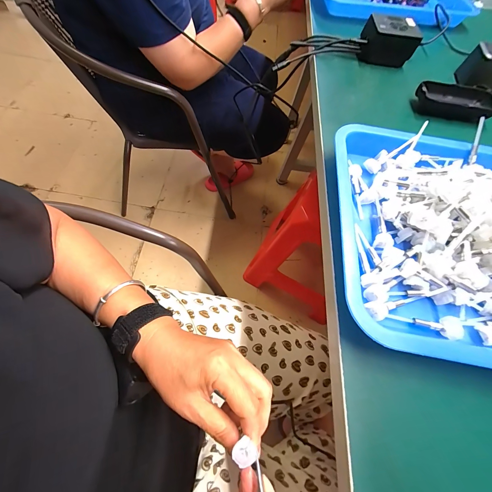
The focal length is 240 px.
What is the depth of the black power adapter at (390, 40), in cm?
43.9
